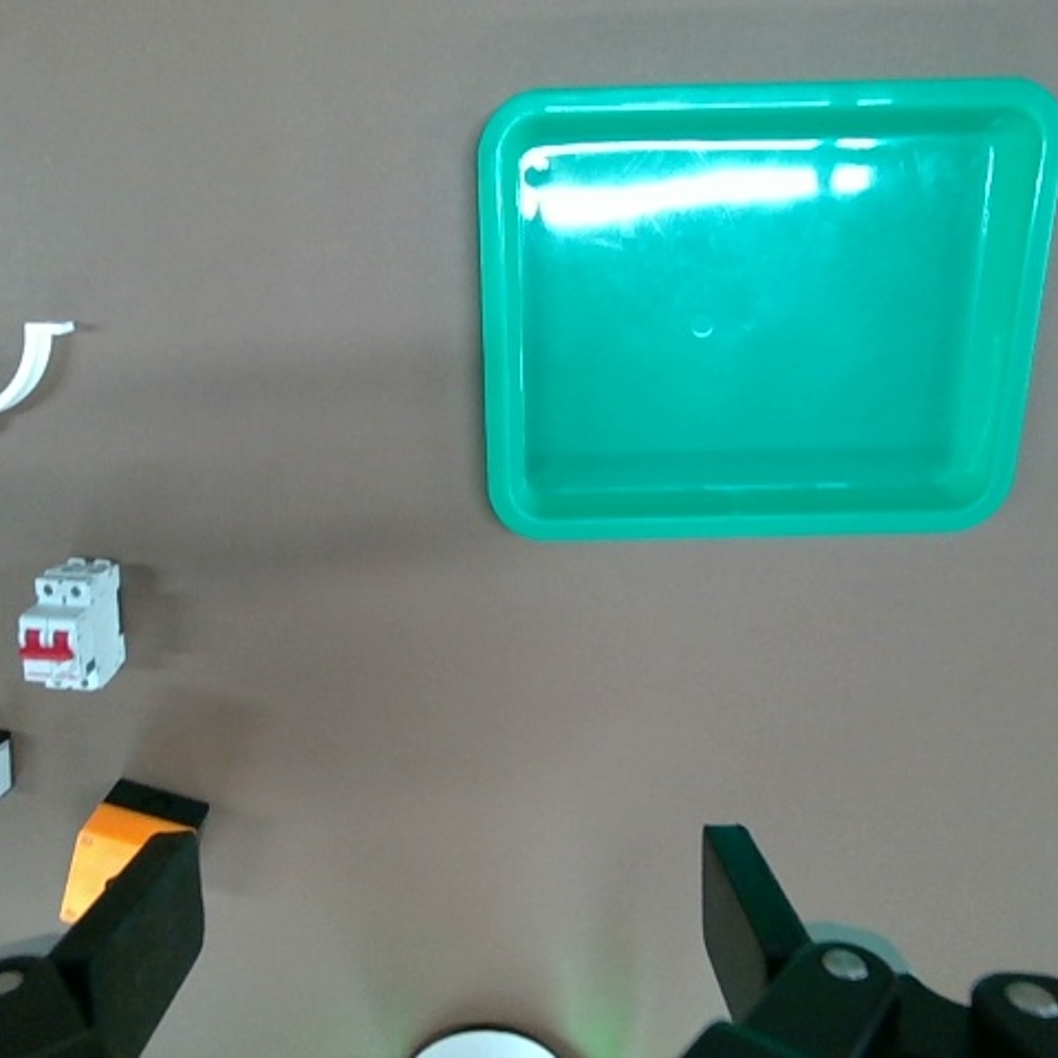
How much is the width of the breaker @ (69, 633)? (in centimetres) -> Approximately 6.4 cm
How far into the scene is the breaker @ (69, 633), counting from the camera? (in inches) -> Approximately 20.8 in
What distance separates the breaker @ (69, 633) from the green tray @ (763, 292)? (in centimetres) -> Approximately 48.0 cm
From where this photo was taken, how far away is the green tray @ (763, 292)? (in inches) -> Approximately 20.8 in
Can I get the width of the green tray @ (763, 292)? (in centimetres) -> Approximately 33.2 cm
